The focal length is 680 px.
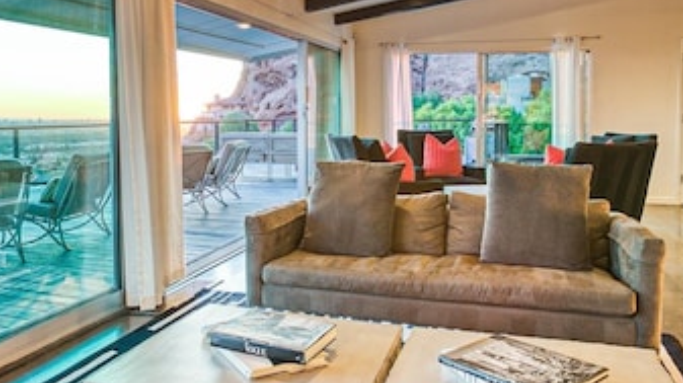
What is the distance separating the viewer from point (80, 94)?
3.49 meters

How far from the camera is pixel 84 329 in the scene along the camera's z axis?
342 centimetres

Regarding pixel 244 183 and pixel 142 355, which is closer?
pixel 142 355

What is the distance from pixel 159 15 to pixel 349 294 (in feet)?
6.42

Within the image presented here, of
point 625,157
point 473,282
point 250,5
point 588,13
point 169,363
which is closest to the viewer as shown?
point 169,363

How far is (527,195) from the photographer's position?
3.14m

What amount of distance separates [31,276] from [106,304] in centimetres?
55

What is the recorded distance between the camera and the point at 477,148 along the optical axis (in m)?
8.94

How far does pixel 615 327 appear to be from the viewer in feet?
9.23

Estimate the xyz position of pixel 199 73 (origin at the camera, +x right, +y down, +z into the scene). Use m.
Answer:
(-1.81, -1.49, 8.58)

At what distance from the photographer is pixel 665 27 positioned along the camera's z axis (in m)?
8.39

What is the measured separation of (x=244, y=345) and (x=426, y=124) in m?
7.38

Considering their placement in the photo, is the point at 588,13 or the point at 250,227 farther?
the point at 588,13

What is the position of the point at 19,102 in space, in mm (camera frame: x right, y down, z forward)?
(-1500, -414, 3072)

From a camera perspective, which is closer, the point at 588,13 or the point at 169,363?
the point at 169,363

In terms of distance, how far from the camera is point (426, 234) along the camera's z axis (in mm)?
3418

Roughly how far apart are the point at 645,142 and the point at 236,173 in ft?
15.5

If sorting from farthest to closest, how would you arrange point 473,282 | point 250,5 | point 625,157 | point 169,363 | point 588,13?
point 588,13
point 250,5
point 625,157
point 473,282
point 169,363

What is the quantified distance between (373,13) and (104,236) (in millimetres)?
5067

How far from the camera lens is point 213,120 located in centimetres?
897

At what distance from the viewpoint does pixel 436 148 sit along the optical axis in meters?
6.76

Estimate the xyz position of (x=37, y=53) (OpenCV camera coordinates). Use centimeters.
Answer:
(-146, -66, 318)

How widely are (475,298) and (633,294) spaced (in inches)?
24.0
